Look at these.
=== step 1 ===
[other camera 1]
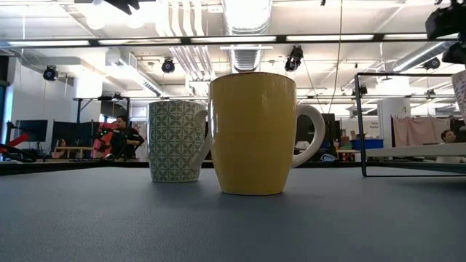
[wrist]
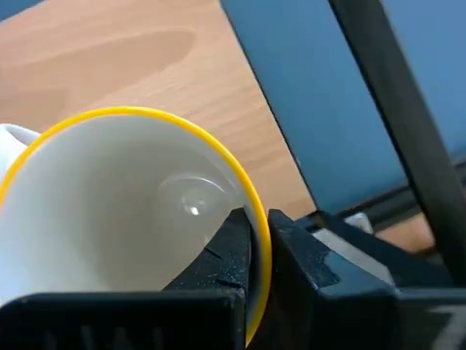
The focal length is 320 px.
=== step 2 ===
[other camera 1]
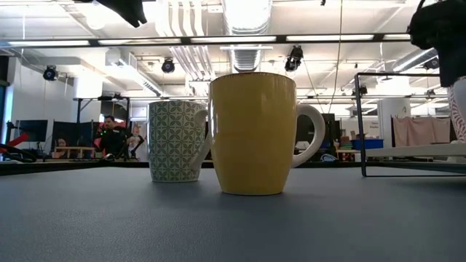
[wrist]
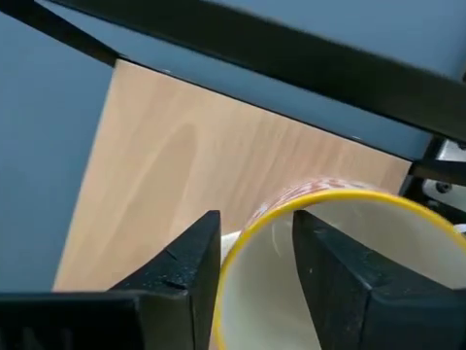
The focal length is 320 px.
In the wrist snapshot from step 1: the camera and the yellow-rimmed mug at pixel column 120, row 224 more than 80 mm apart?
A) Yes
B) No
A
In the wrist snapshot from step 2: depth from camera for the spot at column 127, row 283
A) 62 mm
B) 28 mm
A
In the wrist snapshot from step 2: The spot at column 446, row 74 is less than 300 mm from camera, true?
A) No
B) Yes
B
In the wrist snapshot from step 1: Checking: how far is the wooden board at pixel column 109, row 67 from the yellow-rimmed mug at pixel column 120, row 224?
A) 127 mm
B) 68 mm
A
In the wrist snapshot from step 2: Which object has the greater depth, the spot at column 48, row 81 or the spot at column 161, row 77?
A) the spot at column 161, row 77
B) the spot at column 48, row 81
B
